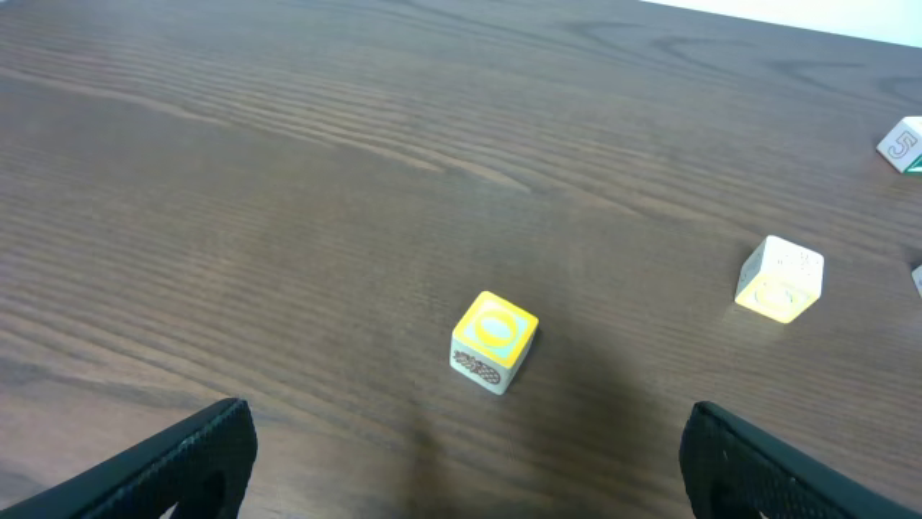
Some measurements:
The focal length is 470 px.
Give me the width of the block at (x=494, y=330), please. Answer in centimeters. Just the number.
3
How far into the scene is the block at (x=494, y=330), counting from the camera in centimeters? Just the number.
21
